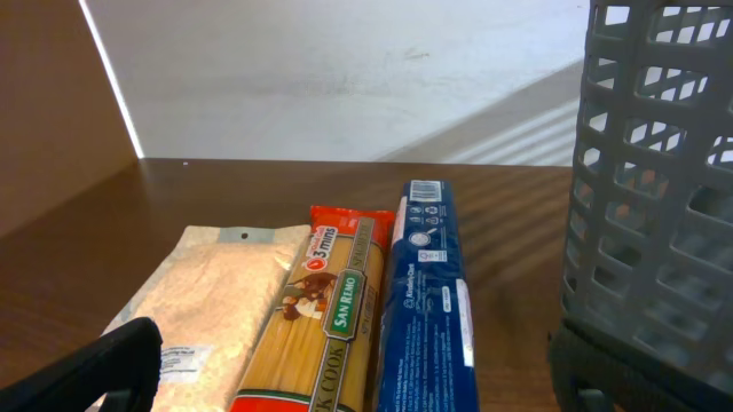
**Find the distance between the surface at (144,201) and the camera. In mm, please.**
547 mm

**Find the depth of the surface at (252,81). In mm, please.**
607 mm

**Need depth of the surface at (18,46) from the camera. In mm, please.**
493 mm

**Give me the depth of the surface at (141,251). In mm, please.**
438 mm

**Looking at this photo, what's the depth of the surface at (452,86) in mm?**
564 mm

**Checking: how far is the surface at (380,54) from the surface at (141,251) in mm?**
420 mm

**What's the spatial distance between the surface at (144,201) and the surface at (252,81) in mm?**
250 mm

